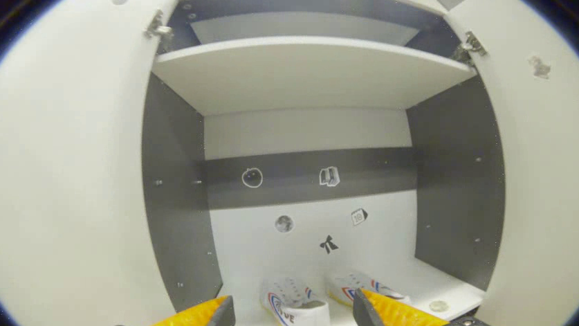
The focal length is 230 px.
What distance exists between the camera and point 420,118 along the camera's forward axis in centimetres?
46.0

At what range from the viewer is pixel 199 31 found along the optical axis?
0.345 meters

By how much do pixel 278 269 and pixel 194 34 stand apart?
613 millimetres

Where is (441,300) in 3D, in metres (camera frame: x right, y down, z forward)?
(0.294, 0.283, 0.261)

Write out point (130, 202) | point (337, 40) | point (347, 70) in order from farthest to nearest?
point (347, 70), point (337, 40), point (130, 202)

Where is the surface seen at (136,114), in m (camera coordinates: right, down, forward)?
(-0.153, -0.060, 0.179)

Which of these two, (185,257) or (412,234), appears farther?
(412,234)

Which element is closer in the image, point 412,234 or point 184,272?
point 184,272

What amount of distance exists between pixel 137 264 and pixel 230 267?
35.9cm

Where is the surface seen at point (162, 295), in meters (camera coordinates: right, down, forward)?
(-0.133, 0.153, 0.161)

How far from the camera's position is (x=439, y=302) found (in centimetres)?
25.7

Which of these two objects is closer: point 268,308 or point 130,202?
point 130,202

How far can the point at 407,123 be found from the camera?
511mm

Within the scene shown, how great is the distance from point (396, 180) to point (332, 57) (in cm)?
36.8

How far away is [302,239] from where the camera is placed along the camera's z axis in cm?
47.5

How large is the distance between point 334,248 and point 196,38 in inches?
24.23

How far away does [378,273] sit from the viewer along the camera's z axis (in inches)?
17.62

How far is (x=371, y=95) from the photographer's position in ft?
1.405

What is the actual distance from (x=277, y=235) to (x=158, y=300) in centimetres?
34.0

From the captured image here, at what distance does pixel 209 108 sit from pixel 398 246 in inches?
23.35

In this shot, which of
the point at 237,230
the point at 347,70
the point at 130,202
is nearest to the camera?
the point at 130,202

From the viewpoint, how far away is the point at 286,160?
48.4 cm

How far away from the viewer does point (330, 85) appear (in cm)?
38.3
